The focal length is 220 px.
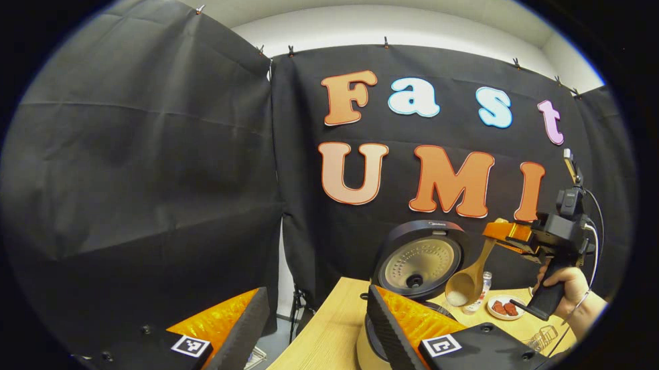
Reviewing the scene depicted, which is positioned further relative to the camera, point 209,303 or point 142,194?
point 209,303

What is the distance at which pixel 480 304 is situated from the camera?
50.6 cm

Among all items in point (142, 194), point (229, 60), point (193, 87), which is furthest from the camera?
point (229, 60)

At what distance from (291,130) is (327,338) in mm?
1010

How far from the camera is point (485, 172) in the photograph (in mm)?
735

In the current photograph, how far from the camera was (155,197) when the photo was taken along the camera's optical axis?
0.439 meters

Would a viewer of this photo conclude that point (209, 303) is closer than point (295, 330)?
Yes

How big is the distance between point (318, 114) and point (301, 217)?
0.597m

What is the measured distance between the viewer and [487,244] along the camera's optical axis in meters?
0.284

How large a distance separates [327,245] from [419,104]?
0.897m

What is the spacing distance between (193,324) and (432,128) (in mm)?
978

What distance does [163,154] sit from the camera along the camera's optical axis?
1.543 ft

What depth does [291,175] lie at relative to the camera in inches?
41.22

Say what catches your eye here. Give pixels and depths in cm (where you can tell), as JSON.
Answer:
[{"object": "wire holder", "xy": [542, 339]}, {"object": "wooden spoon", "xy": [470, 275], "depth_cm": 29.7}, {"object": "rice cooker", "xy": [373, 358]}]

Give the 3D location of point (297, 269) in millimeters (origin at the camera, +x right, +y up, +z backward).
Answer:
(-177, -550, -1119)

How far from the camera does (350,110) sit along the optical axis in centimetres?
93.5

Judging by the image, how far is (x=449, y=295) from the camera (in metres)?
0.318

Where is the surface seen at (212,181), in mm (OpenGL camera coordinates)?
(-402, 19, -660)
